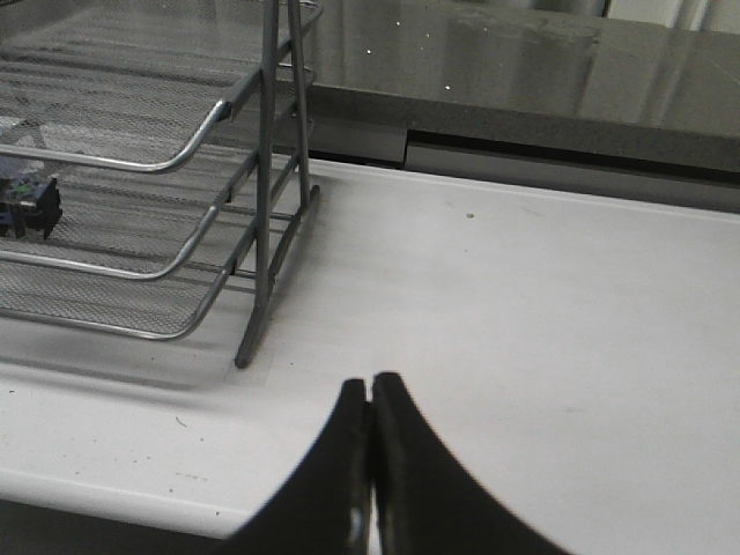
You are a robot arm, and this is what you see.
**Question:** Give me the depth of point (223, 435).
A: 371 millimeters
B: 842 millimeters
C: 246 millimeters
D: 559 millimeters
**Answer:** A

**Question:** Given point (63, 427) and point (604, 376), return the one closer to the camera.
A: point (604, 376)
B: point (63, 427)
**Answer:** B

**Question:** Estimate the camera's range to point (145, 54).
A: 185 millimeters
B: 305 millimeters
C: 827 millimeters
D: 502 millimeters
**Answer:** D

